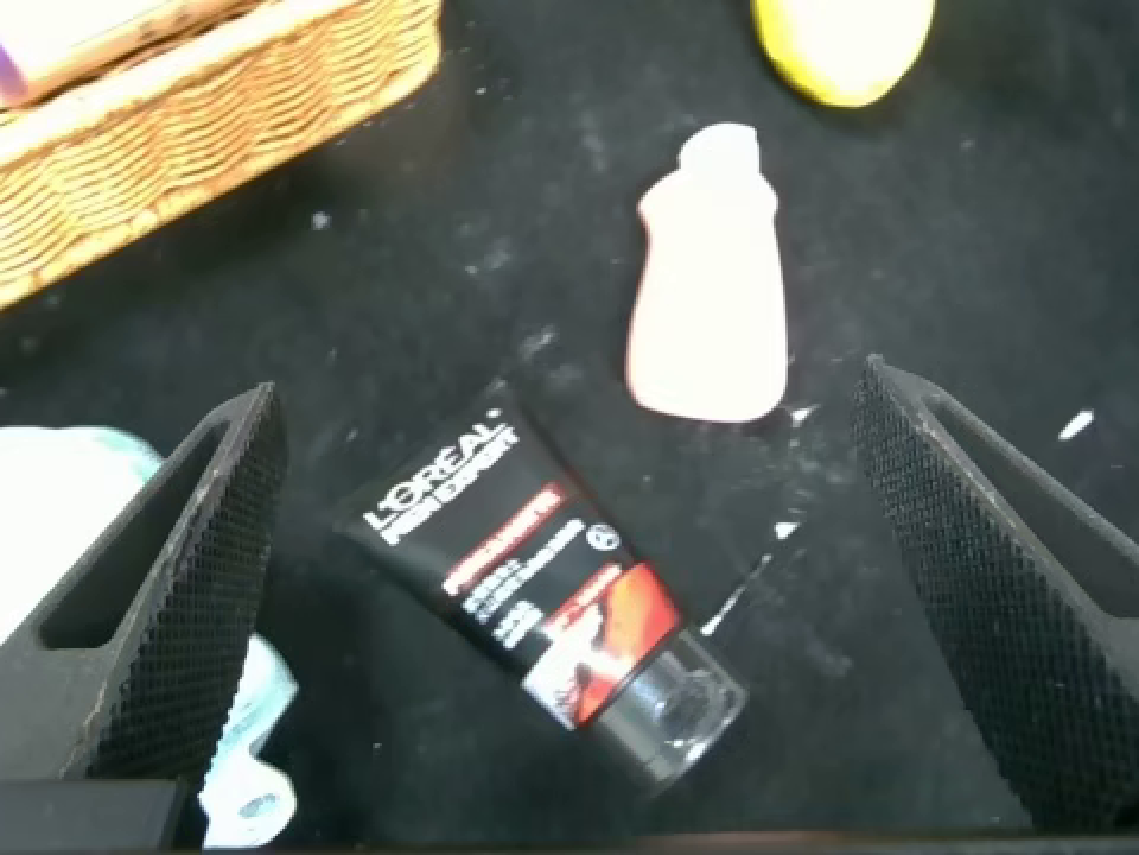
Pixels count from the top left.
In the wrist camera image, which vertical direction is the lemon at (841, 43) from the black face-wash tube at (482, 523)? Reply with down or up.

up

Find the lemon at (841, 43) in the image. Is the black face-wash tube at (482, 523) to the right or left of it?

left

Is the black face-wash tube at (482, 523) too wide for a parallel gripper with a 3 centimetres stroke? (Y/N)

Y

